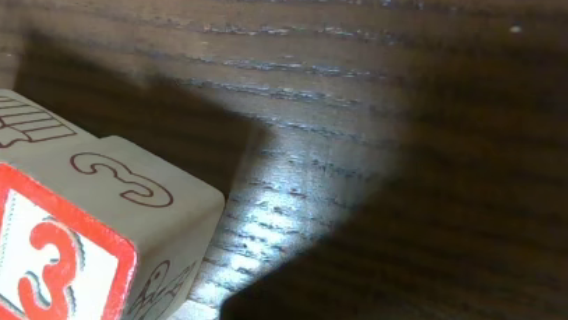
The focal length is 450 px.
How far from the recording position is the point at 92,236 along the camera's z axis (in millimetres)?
63

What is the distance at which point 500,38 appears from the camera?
2.78 inches

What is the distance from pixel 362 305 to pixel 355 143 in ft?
0.098

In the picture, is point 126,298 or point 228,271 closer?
point 126,298

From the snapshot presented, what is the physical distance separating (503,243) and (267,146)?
41 mm

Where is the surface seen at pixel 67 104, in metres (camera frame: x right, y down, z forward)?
(-0.048, -0.013, 0.096)

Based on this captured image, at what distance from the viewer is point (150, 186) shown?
78 millimetres

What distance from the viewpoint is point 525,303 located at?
2.99 inches

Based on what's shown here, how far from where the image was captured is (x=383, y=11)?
0.074 m

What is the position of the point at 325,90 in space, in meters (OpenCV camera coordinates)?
(0.007, -0.012, 0.079)

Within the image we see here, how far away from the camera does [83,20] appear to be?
9.1cm

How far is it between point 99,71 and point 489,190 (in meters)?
0.075

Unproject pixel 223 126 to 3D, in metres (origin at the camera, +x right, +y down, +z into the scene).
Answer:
(-0.011, -0.006, 0.085)

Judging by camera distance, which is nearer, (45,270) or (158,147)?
(45,270)

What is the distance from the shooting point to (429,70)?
74mm

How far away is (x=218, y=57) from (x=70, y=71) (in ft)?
0.116

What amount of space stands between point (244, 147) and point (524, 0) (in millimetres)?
47

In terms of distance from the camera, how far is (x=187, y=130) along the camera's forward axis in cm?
8.8

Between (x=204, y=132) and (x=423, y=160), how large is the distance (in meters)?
0.039

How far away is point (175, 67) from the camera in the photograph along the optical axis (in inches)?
3.40

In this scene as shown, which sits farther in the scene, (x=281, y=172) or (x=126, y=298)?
(x=281, y=172)
